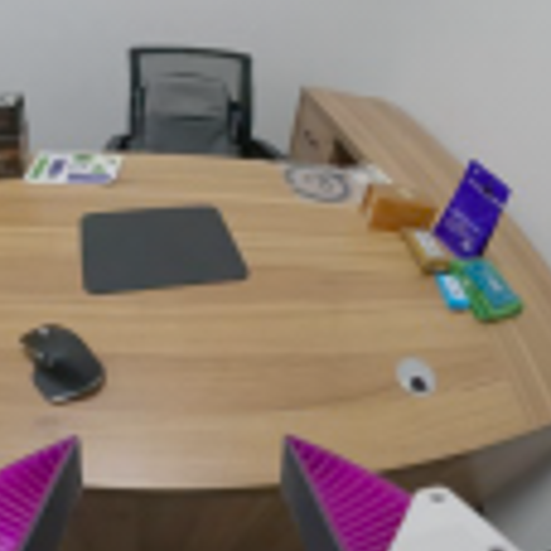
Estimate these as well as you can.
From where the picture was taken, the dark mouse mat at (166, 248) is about 26.5 inches away.
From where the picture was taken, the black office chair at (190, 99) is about 48.5 inches away.
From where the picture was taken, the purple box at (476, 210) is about 32.8 inches away.
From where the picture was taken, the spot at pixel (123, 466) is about 15.6 inches away.
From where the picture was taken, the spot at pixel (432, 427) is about 20.9 inches away.
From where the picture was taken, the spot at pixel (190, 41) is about 67.7 inches away.
